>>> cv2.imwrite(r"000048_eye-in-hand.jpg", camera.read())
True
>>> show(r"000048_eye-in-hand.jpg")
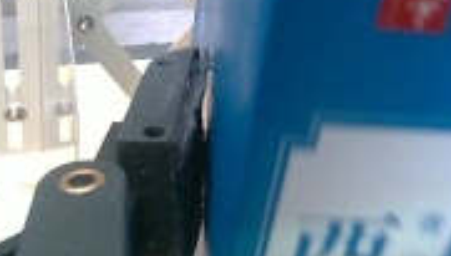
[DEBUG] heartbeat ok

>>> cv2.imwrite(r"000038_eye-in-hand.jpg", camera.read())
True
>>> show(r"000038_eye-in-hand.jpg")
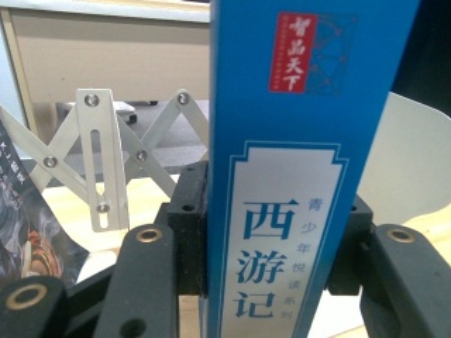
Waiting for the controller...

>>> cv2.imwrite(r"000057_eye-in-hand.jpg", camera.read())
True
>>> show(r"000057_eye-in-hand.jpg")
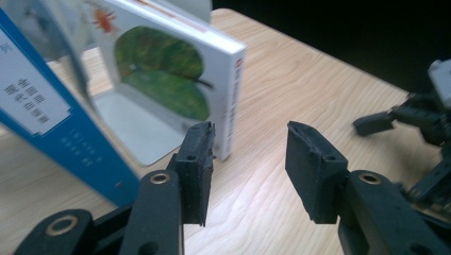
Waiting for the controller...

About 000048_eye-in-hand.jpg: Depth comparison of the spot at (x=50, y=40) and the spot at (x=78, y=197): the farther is the spot at (x=50, y=40).
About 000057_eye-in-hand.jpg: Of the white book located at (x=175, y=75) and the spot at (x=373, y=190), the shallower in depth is the spot at (x=373, y=190).
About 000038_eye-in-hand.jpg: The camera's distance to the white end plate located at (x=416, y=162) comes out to twenty-two centimetres.
